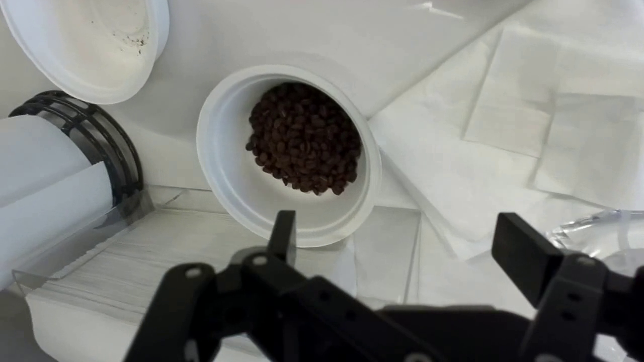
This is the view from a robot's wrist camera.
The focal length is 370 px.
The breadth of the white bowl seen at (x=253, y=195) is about 15.4 centimeters.
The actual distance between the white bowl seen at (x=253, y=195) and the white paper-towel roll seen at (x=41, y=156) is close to 19.9 centimeters.
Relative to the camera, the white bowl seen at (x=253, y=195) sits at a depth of 34.2 centimeters.
